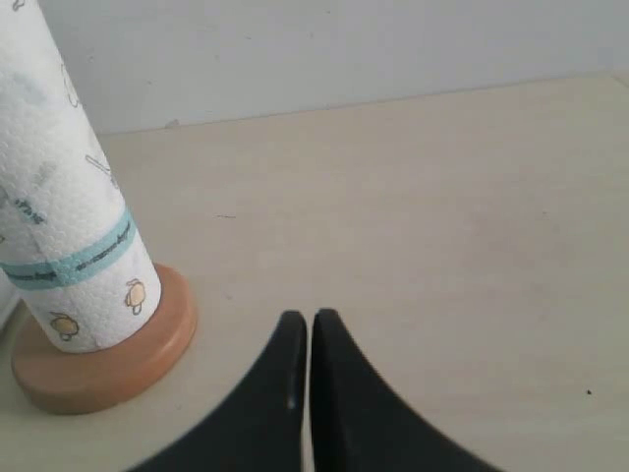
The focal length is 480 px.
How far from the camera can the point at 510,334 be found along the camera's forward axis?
325 mm

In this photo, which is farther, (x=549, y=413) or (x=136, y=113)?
(x=136, y=113)

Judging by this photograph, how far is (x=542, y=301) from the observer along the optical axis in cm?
34.5

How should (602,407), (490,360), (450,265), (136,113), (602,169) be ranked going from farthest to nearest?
1. (136,113)
2. (602,169)
3. (450,265)
4. (490,360)
5. (602,407)

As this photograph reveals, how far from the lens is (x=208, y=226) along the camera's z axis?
0.481 meters

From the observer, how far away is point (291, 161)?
57.1cm

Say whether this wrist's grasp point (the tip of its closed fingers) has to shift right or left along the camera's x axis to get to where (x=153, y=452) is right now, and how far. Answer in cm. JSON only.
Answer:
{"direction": "left", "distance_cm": 9.4}

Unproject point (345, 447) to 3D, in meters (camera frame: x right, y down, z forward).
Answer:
(0.004, 0.031, 0.064)

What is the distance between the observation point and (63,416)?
0.320 meters

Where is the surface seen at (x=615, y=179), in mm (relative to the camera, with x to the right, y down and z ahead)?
(281, -33, 453)

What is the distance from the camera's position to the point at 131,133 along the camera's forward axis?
71.1 cm

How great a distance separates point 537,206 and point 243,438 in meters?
0.428

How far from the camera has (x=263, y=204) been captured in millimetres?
502

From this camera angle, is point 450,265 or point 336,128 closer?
point 450,265

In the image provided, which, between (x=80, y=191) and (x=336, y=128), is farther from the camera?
(x=336, y=128)

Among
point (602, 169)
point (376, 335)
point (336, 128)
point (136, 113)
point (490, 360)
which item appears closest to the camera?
point (490, 360)

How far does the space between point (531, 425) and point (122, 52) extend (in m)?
0.620

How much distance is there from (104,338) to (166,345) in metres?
0.041

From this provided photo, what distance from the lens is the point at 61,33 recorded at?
627 mm

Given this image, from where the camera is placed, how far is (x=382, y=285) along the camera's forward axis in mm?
380

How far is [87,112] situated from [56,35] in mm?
108

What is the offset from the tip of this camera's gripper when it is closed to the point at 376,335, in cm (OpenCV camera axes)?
(4.5, 5.2, 21.9)

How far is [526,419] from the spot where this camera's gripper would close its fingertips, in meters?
0.214

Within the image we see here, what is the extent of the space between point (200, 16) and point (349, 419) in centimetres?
62.5

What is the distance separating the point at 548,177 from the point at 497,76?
0.796 feet

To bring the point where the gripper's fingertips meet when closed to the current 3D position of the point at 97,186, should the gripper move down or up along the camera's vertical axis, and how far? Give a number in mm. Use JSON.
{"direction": "up", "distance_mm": 50}

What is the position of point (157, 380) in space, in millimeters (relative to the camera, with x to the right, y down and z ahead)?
(-106, 112, 333)
